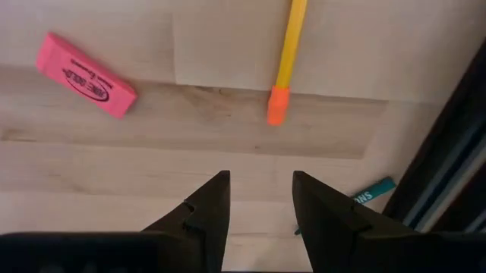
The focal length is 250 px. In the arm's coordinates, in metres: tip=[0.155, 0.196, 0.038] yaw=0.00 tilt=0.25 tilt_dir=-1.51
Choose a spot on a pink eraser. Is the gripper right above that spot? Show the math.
Pink eraser: at (64, 64)
Spot straight below the gripper: (257, 121)
Gap right in the picture ≈ -0.100 m
Gap up in the picture ≈ 0.037 m
Picture right, in the arm's axes = (cos(yaw), sin(yaw)) = (cos(0.00), sin(0.00)) = (1.000, 0.000)
Picture up, in the arm's axes = (-sin(yaw), cos(yaw)) = (0.000, 1.000)
Move = gap right * picture right + gap up * picture up = -0.100 * (1.000, 0.000) + 0.037 * (0.000, 1.000) = (-0.100, 0.037) m
Goal = tip + move = (0.155, 0.196) + (-0.100, 0.037) = (0.055, 0.233) m
Distance to move = sqrt((-0.100)^2 + 0.037^2) = 0.107 m
Lined up (within 0.02 m)? 0.107 >= 0.02, so no
